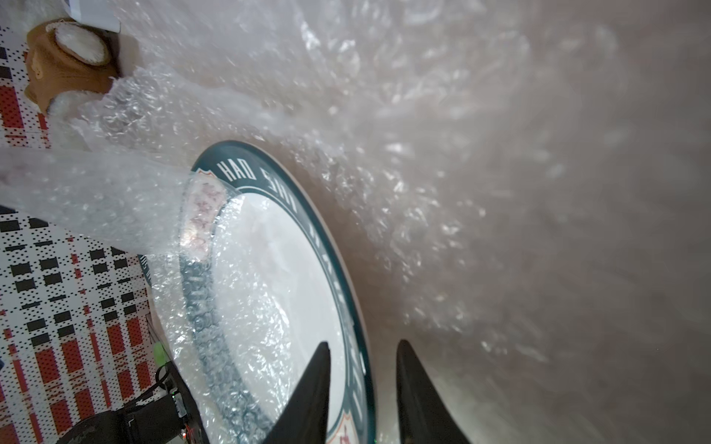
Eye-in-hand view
How far is the point at <404, 201> from me, looking through this camera? Use a full sentence.
The image puts the point at <404, 201> at a depth of 9.0cm.

For the point at <399, 318> and the point at <215, 177>, whose distance to the camera is larger? Use a full sentence.
Comparing how far the point at <399, 318> and the point at <215, 177> are from the camera, the farther is the point at <215, 177>.

What's the camera depth reading for the point at <232, 310>? Use a full sentence.
The depth of the point at <232, 310> is 19.6cm.

i need the depth for the point at <117, 39>
Use a full sentence.
The camera is separated from the point at <117, 39> by 36.8cm.

depth of the point at <392, 21>
Use a full sentence.
In this image, the depth of the point at <392, 21> is roughly 8.0cm.

What depth does the camera see the point at <216, 302> at? Use a full sentence.
The distance from the camera to the point at <216, 302> is 20.8cm.

How far is it from the point at <399, 318> over to the point at <392, 21>? Use a full sentence.
The vector from the point at <399, 318> to the point at <392, 21> has a length of 10.0cm.

